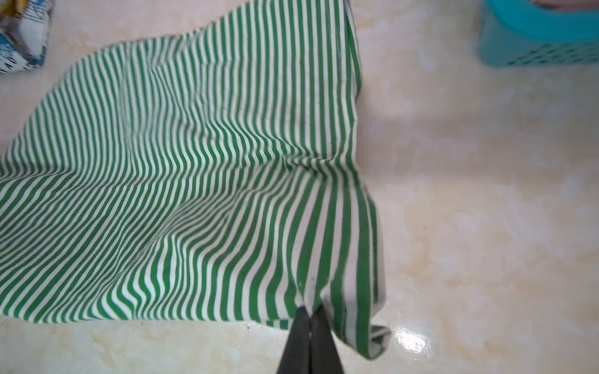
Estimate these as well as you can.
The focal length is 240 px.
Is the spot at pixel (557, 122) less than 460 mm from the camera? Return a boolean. true
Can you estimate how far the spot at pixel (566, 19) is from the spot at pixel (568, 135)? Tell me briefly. ~127 mm
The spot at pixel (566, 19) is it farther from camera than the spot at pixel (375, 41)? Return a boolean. false
